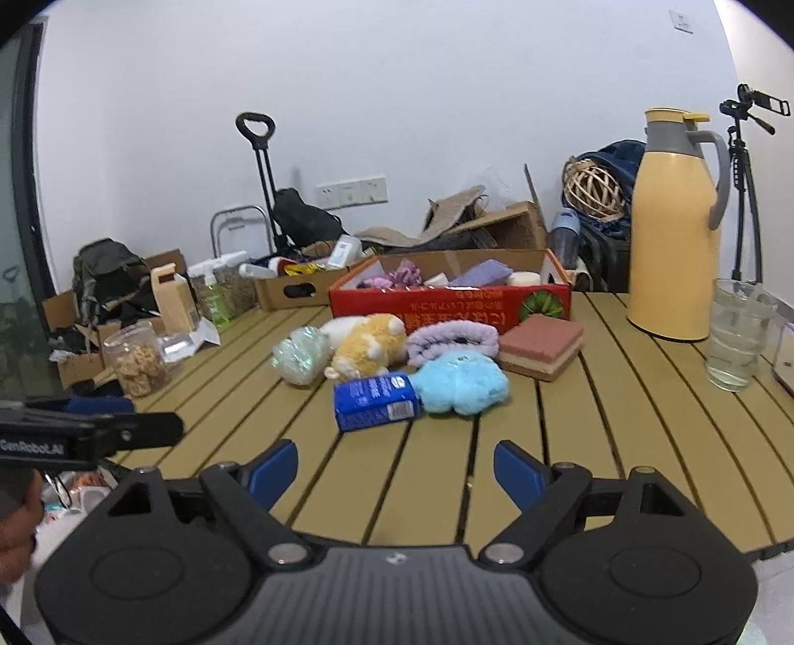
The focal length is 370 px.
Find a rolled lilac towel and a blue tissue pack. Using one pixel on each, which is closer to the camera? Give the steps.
Rolled lilac towel: pixel (454, 338), depth ≈ 38.5 cm
Blue tissue pack: pixel (375, 402), depth ≈ 31.9 cm
Compare the depths: 31.9 < 38.5
Closer: blue tissue pack
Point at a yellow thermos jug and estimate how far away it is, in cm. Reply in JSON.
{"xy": [675, 238], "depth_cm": 34.4}
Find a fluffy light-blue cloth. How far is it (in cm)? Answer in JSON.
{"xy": [458, 382], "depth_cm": 32.6}
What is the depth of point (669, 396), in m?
0.295
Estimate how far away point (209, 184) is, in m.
1.234
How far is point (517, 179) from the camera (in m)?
1.016
